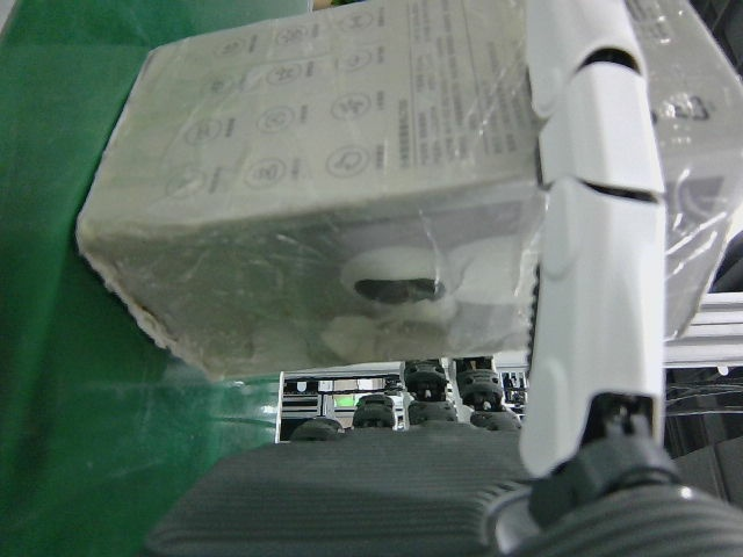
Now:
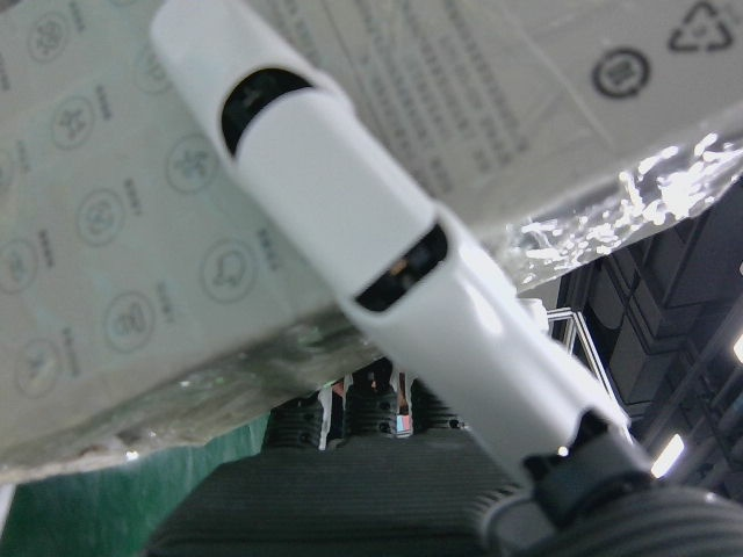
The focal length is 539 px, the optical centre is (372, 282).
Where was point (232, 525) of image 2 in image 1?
on the gripper
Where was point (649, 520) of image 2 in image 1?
on the gripper
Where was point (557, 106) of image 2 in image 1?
out of view
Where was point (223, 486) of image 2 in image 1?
on the gripper
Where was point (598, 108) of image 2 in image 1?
out of view
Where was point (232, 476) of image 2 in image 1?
on the gripper
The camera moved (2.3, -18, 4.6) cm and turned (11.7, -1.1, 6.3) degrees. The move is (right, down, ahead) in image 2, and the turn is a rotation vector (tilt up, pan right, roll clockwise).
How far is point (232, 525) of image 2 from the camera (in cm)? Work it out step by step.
In image 1: it moves with the camera, so can't triangulate
Depth by eye ≈ 8.3 cm
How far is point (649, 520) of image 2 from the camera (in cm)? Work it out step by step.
In image 1: it moves with the camera, so can't triangulate
Depth by eye ≈ 6.3 cm
